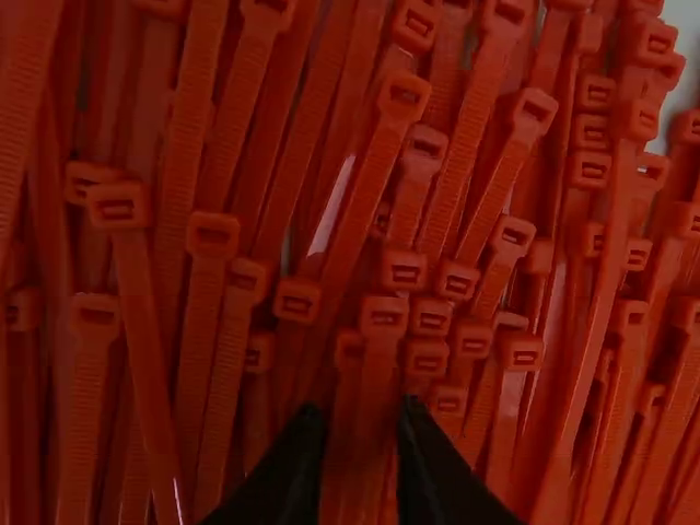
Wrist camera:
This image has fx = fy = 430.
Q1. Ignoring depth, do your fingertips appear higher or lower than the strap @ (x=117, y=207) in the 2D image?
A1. Lower.

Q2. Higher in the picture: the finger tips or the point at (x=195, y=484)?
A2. The finger tips.

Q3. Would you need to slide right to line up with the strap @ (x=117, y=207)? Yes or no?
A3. No.

